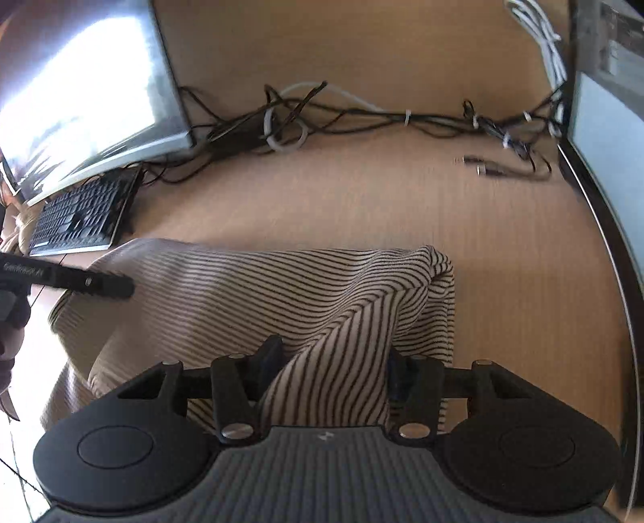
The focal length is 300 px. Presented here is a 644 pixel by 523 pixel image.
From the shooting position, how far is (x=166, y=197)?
1.271 feet

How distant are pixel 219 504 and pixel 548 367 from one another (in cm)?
18.6

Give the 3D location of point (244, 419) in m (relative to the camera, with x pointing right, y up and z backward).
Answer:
(-0.019, -0.033, -0.060)

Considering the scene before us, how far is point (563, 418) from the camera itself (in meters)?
0.049

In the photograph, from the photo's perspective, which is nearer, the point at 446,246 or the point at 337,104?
the point at 446,246

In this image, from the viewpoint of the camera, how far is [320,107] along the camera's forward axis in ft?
1.132

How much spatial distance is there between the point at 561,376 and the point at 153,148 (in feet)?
1.331

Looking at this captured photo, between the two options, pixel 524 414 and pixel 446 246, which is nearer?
pixel 524 414

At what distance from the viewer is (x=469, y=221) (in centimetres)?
23.2

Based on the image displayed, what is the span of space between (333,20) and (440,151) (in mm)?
215

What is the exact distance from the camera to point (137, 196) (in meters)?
0.420

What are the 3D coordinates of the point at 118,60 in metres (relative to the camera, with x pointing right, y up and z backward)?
(-0.217, 0.220, -0.190)

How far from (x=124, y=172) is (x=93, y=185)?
82 millimetres

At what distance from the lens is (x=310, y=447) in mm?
53

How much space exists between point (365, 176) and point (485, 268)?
0.527 feet

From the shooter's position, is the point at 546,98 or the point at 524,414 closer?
the point at 524,414

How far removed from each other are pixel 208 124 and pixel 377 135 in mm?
289

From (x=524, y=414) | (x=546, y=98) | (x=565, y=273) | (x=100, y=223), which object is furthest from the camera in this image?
(x=100, y=223)

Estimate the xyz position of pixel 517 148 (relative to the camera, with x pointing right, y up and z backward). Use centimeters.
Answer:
(21.6, 14.4, -27.4)

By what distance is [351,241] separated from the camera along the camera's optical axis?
0.243 m

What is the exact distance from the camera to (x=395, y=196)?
0.885 ft

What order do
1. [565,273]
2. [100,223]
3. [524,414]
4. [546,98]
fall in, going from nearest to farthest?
[524,414], [565,273], [546,98], [100,223]

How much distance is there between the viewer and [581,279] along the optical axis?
0.553 ft
